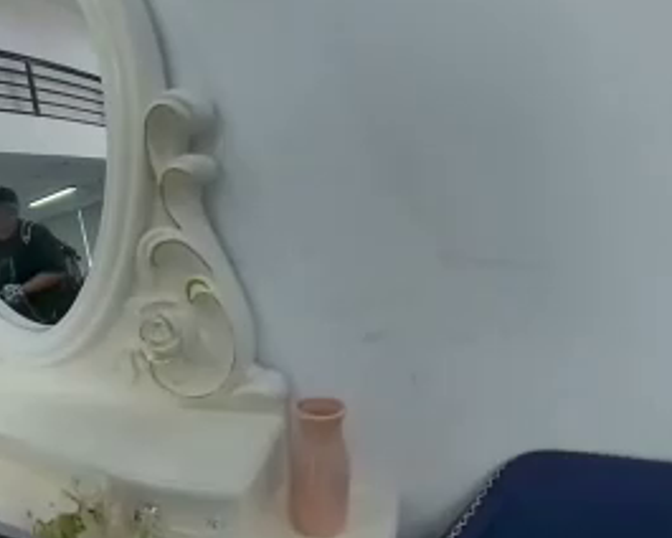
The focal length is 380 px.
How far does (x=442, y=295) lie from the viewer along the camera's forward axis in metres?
0.379

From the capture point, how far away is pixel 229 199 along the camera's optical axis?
0.396m

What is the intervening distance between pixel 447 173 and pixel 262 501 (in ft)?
1.094

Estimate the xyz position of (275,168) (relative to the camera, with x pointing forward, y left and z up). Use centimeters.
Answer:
(38.7, 5.4, 9.7)

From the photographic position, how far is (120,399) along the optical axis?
15.99 inches

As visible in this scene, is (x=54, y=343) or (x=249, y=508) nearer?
(x=249, y=508)

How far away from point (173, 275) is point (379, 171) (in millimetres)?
217

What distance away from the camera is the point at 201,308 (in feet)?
1.234

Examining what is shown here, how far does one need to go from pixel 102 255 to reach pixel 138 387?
16.5cm

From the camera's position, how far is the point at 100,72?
0.348 meters

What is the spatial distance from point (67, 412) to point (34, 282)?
0.222 meters

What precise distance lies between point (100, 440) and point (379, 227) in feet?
1.168

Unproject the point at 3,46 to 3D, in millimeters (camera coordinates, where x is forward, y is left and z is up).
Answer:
(414, 417, 368)

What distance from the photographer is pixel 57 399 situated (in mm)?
416

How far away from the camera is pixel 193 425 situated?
0.360 m

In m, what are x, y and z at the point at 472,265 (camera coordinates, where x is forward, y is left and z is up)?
(0.373, -0.121, 0.006)

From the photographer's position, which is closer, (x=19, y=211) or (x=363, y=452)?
(x=363, y=452)

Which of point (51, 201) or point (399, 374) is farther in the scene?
point (51, 201)

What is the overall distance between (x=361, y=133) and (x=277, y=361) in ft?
0.769

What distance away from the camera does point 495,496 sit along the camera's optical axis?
14.09 inches

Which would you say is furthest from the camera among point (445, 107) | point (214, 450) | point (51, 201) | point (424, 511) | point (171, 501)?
point (51, 201)

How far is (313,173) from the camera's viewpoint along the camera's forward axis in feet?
1.258

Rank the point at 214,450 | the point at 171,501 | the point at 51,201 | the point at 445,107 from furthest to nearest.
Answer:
1. the point at 51,201
2. the point at 445,107
3. the point at 214,450
4. the point at 171,501
